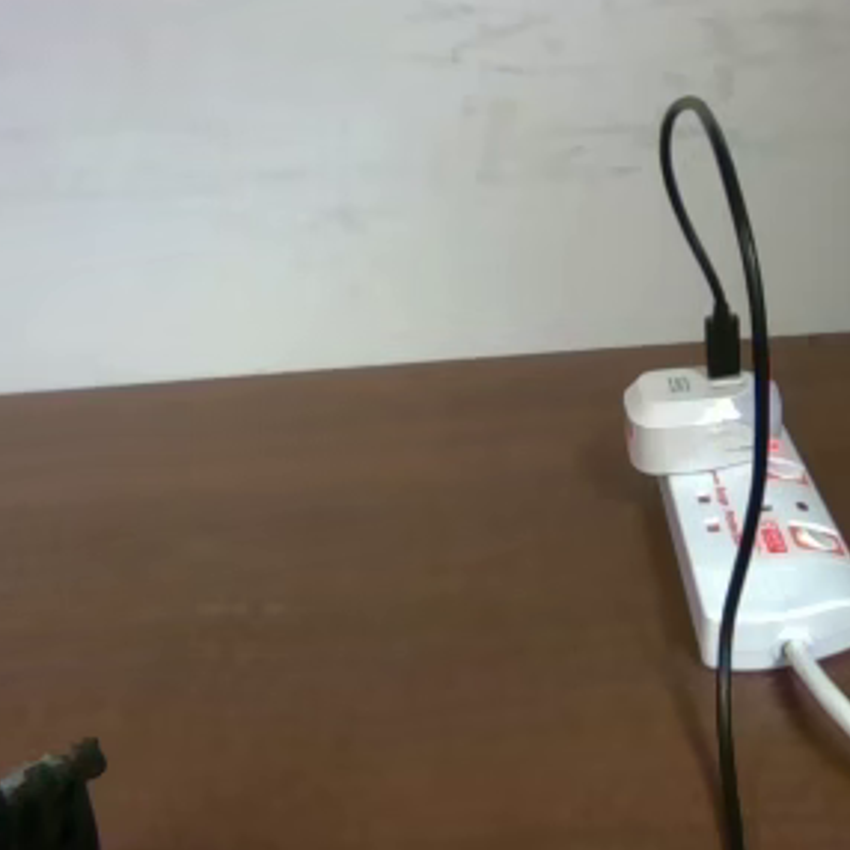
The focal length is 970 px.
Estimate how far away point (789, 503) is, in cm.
40.5
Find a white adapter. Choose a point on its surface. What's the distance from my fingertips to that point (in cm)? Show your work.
Where the fingertips would meet: at (560, 815), depth ≈ 9.5 cm
White adapter: at (693, 408), depth ≈ 42.1 cm
Ahead = object depth - fingertip depth = 42.1 - 9.5 = 32.6 cm
Right of the fingertips ≈ 5.8 cm
Down from the fingertips ≈ -5.8 cm
Straight-line distance = sqrt(ahead^2 + right^2 + down^2) = sqrt(32.6^2 + 5.8^2 + (-5.8)^2) = 33.6 cm
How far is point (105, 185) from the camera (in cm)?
56.2
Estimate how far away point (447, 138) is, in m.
0.559
